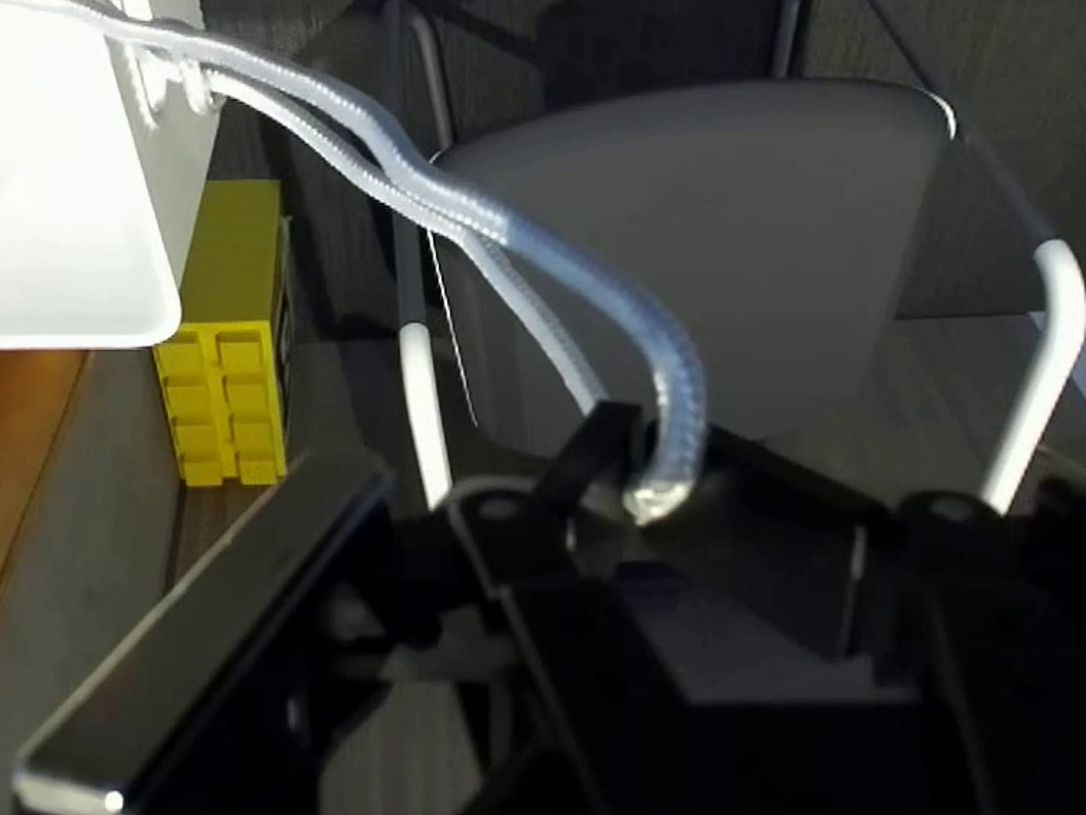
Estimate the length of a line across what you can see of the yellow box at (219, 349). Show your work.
Actual size ≈ 42.7 cm
Edge pixels: (217, 181), (221, 489)
Size in the image = √((221 − 217)² + (489 − 181)²) = 308 px
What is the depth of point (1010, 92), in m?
1.427
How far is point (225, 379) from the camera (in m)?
1.332
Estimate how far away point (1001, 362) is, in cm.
162.2
